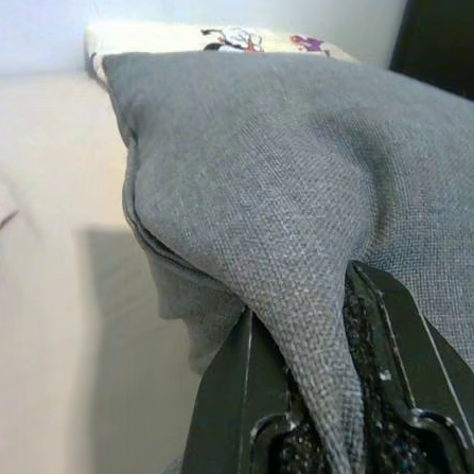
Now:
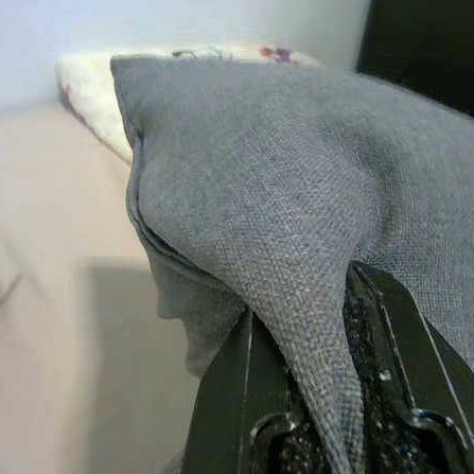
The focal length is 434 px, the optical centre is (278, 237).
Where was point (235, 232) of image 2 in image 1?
moved
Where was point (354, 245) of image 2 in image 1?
moved
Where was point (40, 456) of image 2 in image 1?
[8, 384]
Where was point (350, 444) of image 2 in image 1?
on the gripper
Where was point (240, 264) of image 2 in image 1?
moved
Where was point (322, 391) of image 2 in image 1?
moved
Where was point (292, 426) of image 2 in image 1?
on the gripper
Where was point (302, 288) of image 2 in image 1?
moved
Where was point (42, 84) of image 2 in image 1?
[69, 51]
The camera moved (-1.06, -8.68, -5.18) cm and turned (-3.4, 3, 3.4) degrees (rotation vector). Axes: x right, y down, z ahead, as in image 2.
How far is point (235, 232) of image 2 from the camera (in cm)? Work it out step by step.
Same point in image 1: it moved, so can't triangulate
Estimated depth ≈ 8.7 cm
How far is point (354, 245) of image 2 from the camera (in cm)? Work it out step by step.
Same point in image 1: it moved, so can't triangulate
Estimated depth ≈ 9.1 cm
